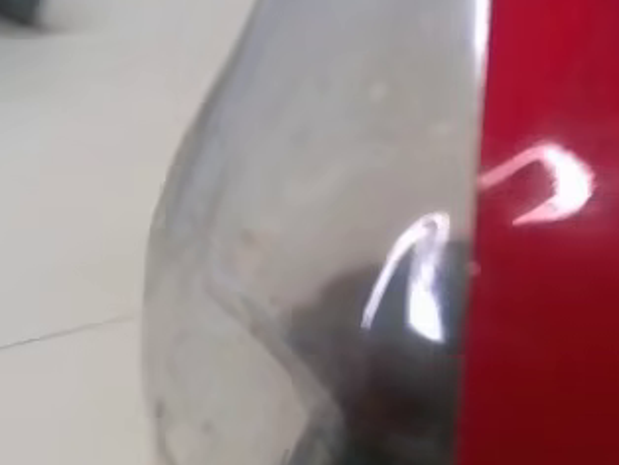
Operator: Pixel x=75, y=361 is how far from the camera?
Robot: 248mm
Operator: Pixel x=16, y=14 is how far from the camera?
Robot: 466mm
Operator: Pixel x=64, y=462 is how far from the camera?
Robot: 215mm
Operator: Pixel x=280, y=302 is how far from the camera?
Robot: 220mm
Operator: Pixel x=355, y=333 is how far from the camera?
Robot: 204mm
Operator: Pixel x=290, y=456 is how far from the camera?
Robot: 170mm
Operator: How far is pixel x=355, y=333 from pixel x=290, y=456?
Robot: 44mm
